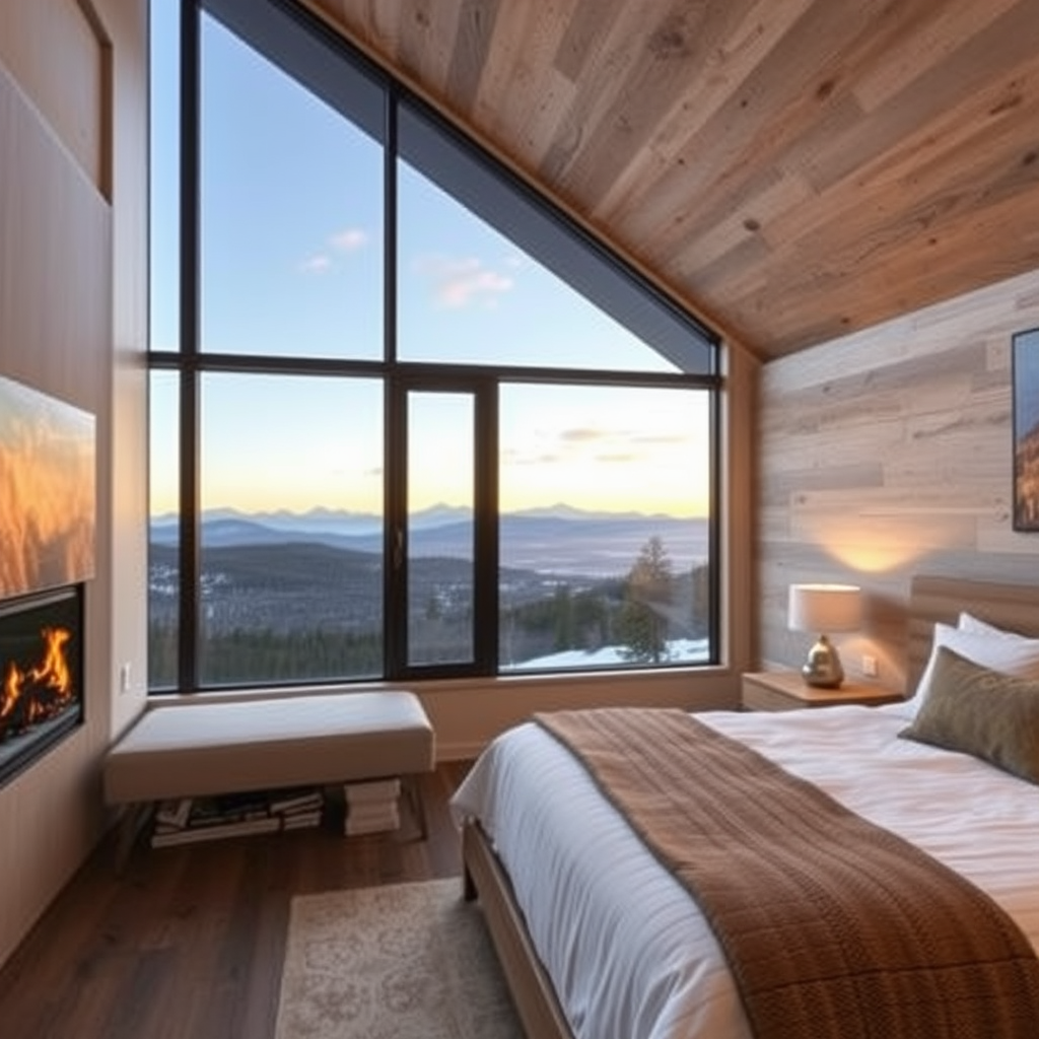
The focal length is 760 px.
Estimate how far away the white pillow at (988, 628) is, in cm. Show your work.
Opposite edges: (959, 613), (1028, 639)
Actual span ≈ 27.5 cm
Span in pixels = √((1028 − 959)² + (639 − 613)²) = 74 px
Depth = focal length × actual span ÷ span in pixels = 760 × 27.5 ÷ 74 = 282.4 cm
